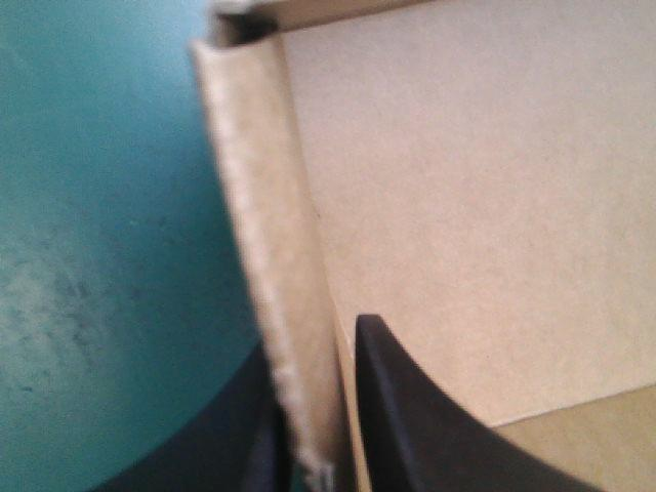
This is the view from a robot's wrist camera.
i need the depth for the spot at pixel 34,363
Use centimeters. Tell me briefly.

About 19.4 cm from the camera.

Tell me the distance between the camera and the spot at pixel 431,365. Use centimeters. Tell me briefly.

Roughly 18.2 cm from the viewpoint.

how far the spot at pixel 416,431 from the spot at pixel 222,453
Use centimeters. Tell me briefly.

Roughly 2.7 cm.

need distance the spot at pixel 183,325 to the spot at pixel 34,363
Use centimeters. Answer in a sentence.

The distance is about 5.6 cm.

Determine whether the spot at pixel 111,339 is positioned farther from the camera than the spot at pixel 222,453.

yes

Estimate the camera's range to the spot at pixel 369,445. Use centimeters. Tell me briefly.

Somewhere near 9.9 cm.

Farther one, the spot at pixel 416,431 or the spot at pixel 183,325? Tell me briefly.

Probably the spot at pixel 183,325.

